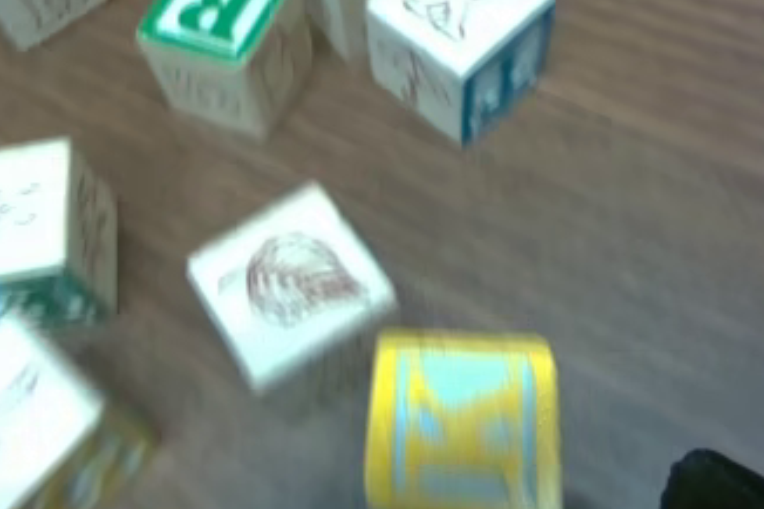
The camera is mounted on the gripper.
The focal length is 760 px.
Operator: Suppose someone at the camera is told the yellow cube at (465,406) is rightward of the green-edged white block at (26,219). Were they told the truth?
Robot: Yes
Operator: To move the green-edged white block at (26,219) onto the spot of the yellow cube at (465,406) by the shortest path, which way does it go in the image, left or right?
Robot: Right
